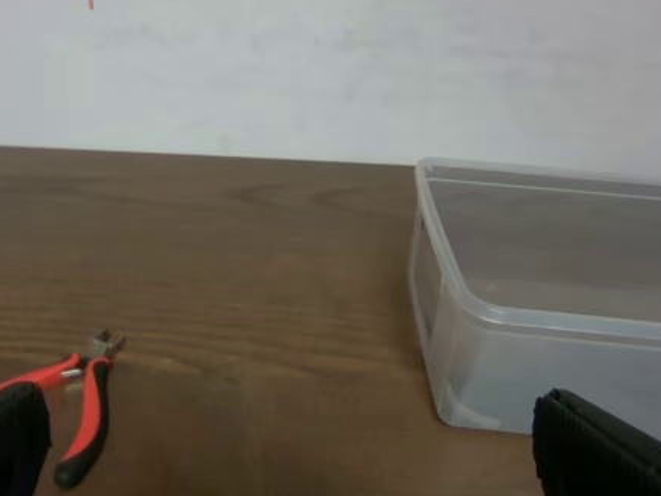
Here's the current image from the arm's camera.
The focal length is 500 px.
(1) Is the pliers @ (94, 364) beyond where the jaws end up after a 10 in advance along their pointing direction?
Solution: no
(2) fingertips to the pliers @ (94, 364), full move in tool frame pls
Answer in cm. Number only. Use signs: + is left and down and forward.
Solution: 12.2, 13.3, 16.9
